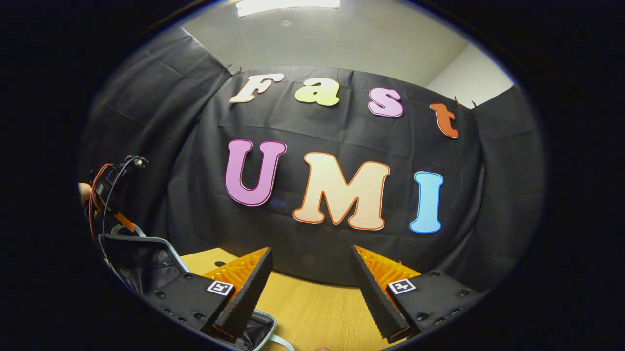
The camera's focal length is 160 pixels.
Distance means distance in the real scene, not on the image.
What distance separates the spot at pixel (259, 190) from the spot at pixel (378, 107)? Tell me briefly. About 0.738m.
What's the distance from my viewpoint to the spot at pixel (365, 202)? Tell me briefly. 0.572m from the camera.
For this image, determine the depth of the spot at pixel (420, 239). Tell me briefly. About 0.500m from the camera.
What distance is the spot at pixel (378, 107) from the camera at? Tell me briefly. About 0.681m.
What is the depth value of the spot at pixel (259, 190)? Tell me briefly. Depth: 0.586m.
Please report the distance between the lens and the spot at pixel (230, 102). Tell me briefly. I'd say 0.755m.
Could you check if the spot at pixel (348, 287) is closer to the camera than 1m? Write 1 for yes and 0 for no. 1
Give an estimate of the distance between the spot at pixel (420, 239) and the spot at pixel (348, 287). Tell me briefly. It comes to 0.399m.
